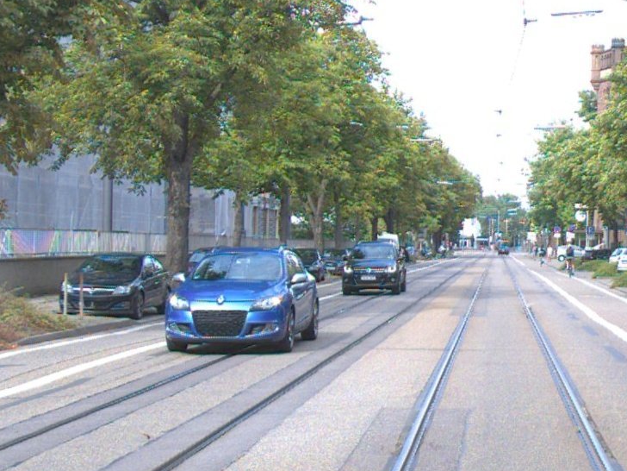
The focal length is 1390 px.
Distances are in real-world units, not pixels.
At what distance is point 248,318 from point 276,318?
44cm

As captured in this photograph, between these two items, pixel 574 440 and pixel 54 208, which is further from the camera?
pixel 54 208

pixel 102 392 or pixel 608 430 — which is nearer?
pixel 608 430

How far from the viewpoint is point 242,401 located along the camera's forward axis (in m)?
13.8

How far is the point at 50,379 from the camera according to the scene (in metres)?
16.8

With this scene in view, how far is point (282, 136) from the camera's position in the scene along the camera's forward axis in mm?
48467

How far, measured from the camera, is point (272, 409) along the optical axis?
13.2m

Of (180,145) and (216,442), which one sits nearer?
(216,442)

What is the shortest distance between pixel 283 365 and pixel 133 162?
18367 millimetres

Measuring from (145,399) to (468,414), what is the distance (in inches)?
131

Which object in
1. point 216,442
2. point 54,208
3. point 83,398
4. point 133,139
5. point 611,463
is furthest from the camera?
point 54,208

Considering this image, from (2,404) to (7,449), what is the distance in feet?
11.6

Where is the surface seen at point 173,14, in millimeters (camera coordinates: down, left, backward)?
(-5566, 3645, -37687)

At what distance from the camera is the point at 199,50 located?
3483 centimetres

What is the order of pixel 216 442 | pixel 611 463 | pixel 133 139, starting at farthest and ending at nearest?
pixel 133 139 > pixel 216 442 > pixel 611 463

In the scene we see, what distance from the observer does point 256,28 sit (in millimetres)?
34277

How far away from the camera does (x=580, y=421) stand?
12.1m

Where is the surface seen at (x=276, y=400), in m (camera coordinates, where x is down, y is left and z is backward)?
(1.56, 0.36, -13.97)

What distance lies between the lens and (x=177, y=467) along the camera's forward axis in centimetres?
988

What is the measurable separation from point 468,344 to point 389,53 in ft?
148

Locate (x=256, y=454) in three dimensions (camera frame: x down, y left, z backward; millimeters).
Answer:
(1518, 409, -10301)

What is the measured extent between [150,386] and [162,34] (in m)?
19.7

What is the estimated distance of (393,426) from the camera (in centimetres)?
1176
